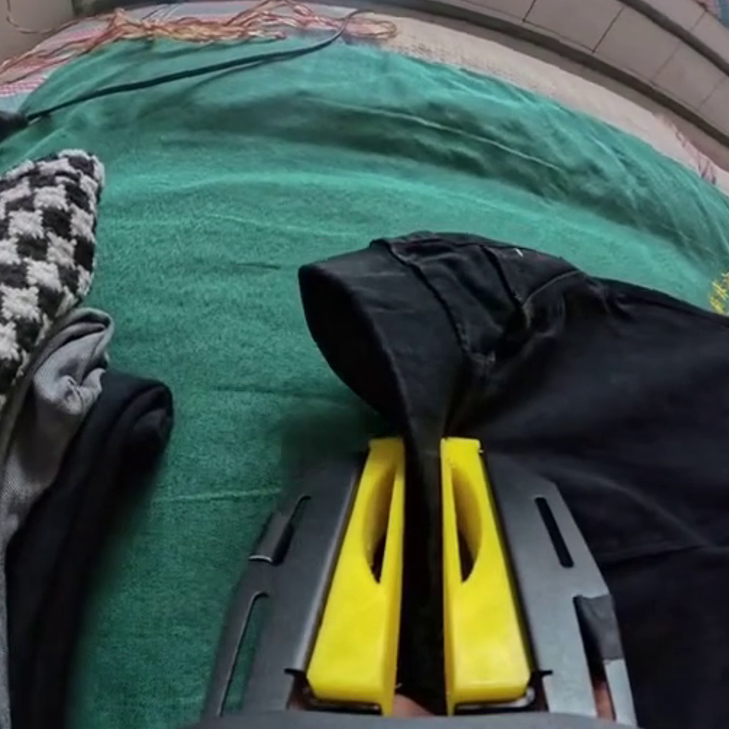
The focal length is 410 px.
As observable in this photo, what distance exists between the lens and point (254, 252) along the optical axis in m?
0.34

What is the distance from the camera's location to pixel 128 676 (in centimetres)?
18.0

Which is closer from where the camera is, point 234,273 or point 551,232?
point 234,273

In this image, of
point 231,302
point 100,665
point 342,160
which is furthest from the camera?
point 342,160

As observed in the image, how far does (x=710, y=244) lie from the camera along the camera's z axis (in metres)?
0.51

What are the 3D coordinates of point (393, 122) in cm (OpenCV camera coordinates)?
(2.5, -28.3, 43.9)

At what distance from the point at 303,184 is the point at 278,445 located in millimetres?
258

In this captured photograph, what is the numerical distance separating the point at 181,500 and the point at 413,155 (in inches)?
16.31

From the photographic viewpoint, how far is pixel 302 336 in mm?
307

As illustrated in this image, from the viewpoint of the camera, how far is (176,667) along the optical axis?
19.0cm

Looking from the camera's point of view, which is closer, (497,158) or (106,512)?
(106,512)

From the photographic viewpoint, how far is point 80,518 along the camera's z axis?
190 millimetres

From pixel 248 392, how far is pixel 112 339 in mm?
118

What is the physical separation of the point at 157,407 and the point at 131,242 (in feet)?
0.56

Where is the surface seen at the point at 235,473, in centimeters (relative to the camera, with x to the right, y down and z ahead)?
(-8.6, 6.7, 25.5)

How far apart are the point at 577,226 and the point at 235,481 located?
1.510 ft

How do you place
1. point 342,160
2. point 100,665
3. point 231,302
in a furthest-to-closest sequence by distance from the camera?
point 342,160, point 231,302, point 100,665

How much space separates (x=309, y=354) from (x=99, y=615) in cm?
22.9

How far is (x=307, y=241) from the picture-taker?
0.35m

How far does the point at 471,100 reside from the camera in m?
0.47

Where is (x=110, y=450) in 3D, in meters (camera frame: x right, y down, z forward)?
(-0.148, 0.042, 0.210)

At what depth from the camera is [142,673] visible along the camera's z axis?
0.602 feet

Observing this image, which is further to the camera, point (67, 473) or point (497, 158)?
point (497, 158)
